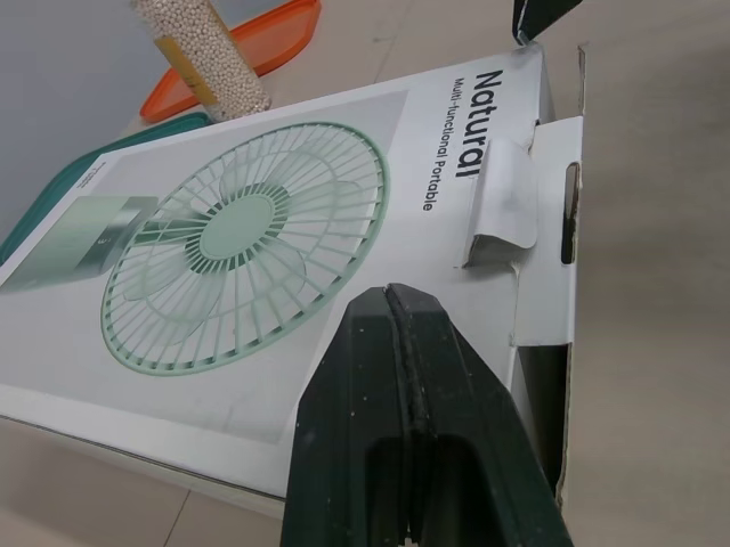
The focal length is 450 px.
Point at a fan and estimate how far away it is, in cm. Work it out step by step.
Position in the image: (259, 238)
Opposite edges: (110, 351), (378, 150)
Size in the image = √((378 - 110)² + (351 - 150)²) = 335 px
Physical size ≈ 10.9 cm
Distance = focal length · physical size / size in the image = 450 · 10.9 / 335 = 14.6 cm
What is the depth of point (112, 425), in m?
0.122
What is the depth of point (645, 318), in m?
0.168
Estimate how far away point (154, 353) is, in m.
0.133
